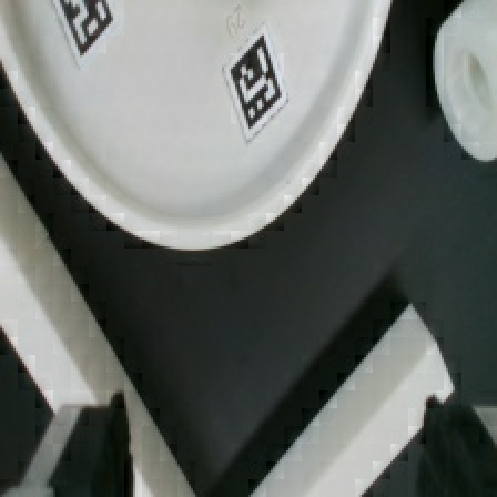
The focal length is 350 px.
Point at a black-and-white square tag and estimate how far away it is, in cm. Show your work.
Location: (254, 78)
Edge pixels: (232, 90), (280, 74)
Size in the image = √((280 - 232)² + (90 - 74)²) = 51 px
Actual size ≈ 2.6 cm
Distance = focal length · actual size / size in the image = 350 · 2.6 / 51 = 17.8 cm
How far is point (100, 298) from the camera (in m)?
0.206
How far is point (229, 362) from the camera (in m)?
0.216
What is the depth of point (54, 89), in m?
0.176
